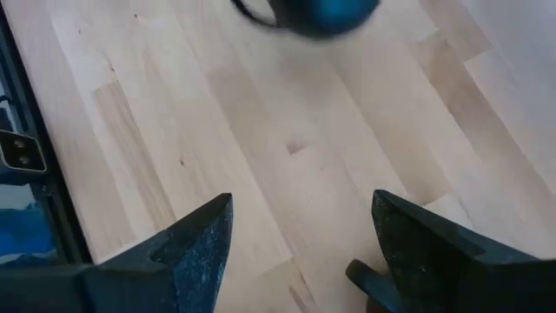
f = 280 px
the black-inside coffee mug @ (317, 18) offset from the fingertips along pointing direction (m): 0.147
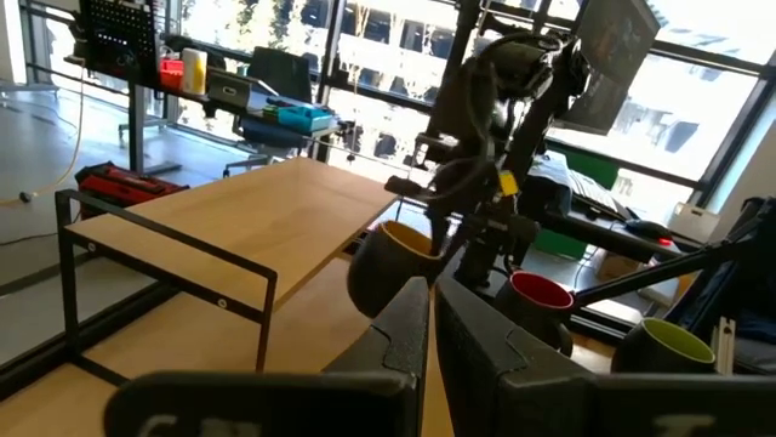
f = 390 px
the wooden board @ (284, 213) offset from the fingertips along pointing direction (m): 0.340
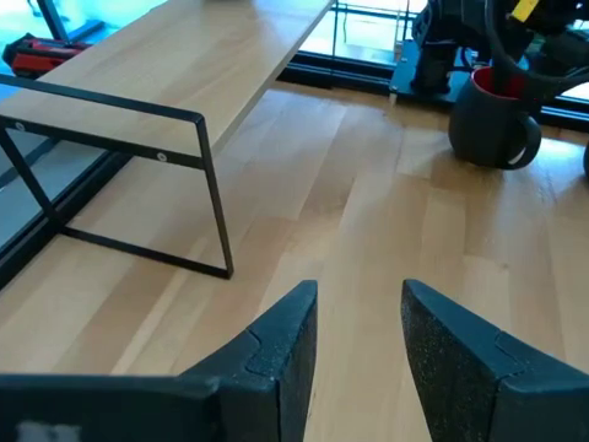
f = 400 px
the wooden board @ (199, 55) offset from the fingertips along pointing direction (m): 0.343
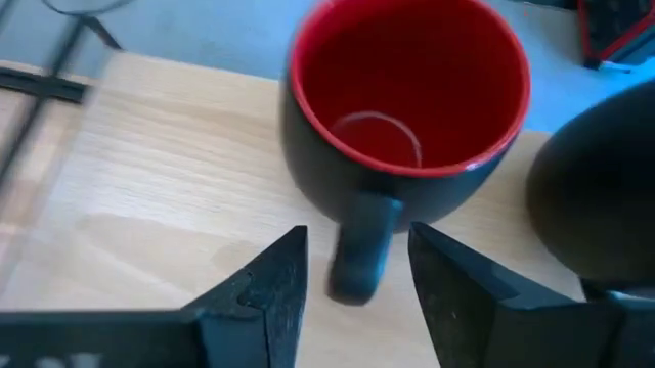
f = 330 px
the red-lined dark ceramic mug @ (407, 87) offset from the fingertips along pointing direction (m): 0.081
